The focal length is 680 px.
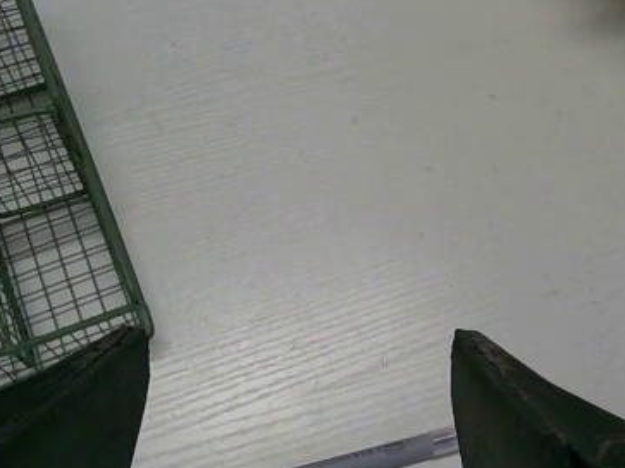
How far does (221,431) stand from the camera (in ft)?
1.10

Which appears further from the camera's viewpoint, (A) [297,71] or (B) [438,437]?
(A) [297,71]

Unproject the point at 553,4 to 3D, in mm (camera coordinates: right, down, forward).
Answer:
(164, -156, 464)

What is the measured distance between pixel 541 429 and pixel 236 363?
27.6 cm

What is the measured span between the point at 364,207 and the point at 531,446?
12.06 inches

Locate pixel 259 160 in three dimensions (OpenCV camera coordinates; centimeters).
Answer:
(-3.1, -4.3, 40.1)

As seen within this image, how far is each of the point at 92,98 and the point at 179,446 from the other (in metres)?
0.22

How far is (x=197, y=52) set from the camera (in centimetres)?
43.2

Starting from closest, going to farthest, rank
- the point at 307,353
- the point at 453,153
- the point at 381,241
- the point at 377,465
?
the point at 377,465 < the point at 307,353 < the point at 381,241 < the point at 453,153

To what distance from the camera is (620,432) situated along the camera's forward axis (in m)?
0.09

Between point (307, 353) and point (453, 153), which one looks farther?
point (453, 153)

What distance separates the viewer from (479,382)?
0.12 metres

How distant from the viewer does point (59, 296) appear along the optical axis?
0.36 metres

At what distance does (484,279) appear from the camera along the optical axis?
376 millimetres

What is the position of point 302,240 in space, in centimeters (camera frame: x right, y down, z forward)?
(-0.6, 0.4, 38.1)

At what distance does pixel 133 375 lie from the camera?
0.14 meters

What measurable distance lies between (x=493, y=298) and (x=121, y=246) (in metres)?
0.20

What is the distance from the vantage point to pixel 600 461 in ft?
0.24

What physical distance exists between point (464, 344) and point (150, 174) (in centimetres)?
29.3

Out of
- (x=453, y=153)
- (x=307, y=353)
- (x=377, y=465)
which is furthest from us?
(x=453, y=153)

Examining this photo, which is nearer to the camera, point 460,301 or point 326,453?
point 326,453

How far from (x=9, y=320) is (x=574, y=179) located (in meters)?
0.33

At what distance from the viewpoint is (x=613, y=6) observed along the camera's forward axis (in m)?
0.47
